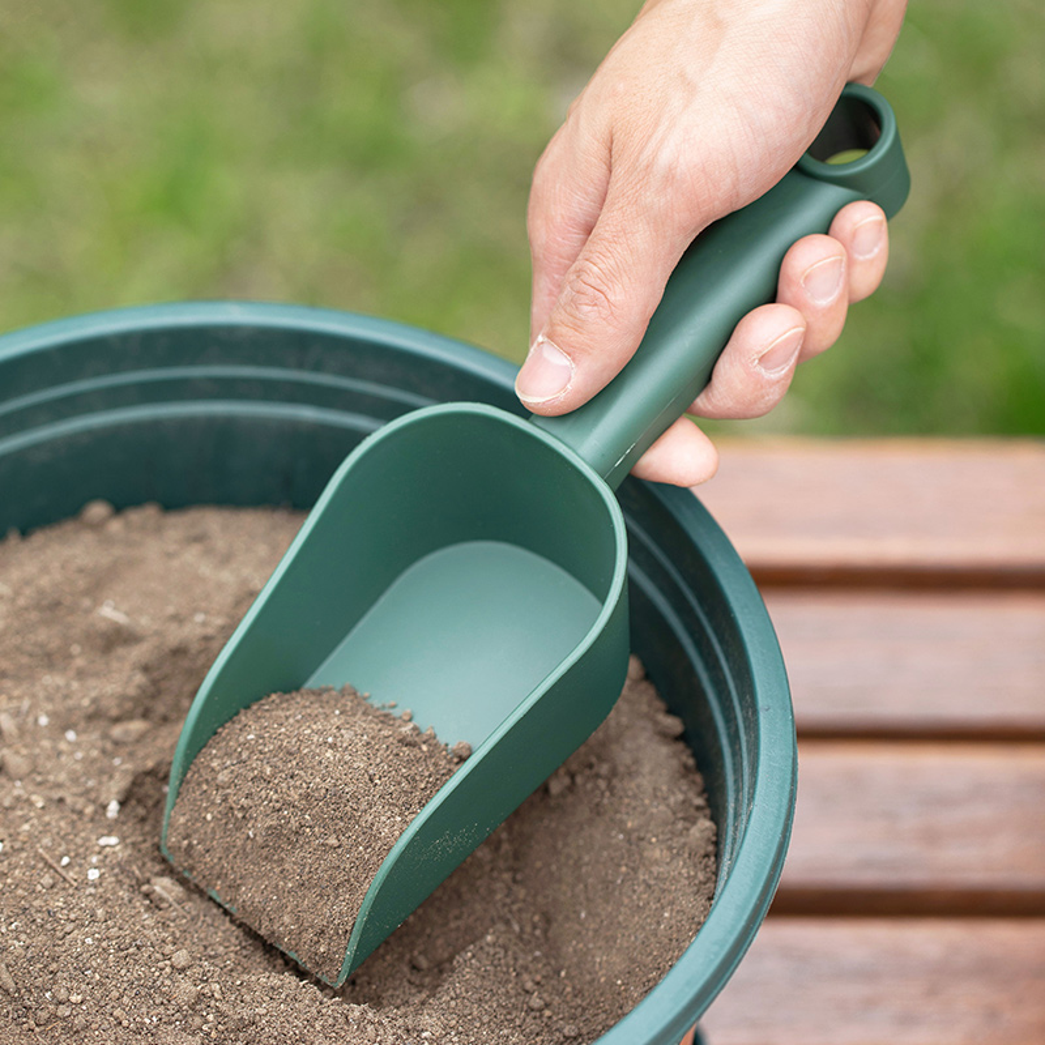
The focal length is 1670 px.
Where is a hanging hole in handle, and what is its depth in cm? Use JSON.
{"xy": [847, 132], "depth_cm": 41.4}
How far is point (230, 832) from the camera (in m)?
0.368
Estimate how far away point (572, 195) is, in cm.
40.0
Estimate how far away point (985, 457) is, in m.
0.500
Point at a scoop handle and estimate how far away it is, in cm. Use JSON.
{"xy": [733, 284], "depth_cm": 38.7}
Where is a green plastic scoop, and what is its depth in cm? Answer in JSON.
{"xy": [510, 544], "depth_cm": 41.1}
